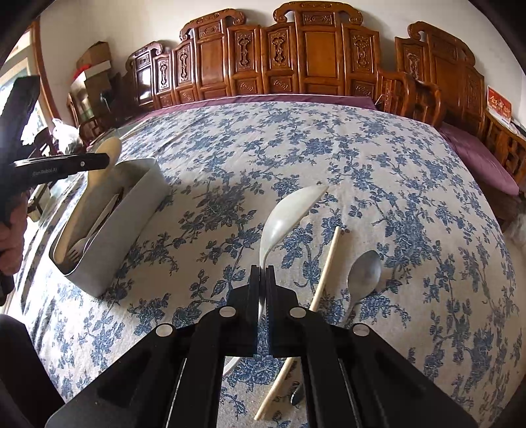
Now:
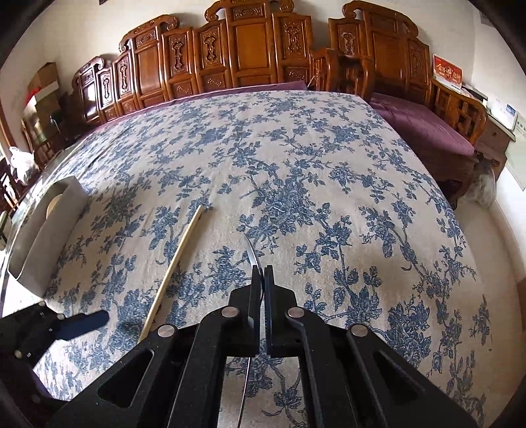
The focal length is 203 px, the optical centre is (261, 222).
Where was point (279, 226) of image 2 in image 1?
[410, 258]
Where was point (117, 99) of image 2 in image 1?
[175, 87]
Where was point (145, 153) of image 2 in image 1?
[240, 150]
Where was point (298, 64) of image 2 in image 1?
[366, 80]
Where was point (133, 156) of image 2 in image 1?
[223, 150]
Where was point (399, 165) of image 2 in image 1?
[477, 209]
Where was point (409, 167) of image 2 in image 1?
[484, 212]
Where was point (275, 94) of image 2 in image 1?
[361, 112]
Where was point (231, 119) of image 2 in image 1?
[330, 131]
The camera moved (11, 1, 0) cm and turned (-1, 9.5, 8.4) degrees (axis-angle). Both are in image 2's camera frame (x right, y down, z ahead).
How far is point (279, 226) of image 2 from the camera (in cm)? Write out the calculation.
In image 1: (410, 258)
Lens distortion: too large to triangulate
Estimated depth ≈ 19.0 cm
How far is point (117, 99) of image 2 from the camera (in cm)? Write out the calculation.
In image 1: (175, 87)
Lens distortion: too large to triangulate
Estimated depth ≈ 103.4 cm
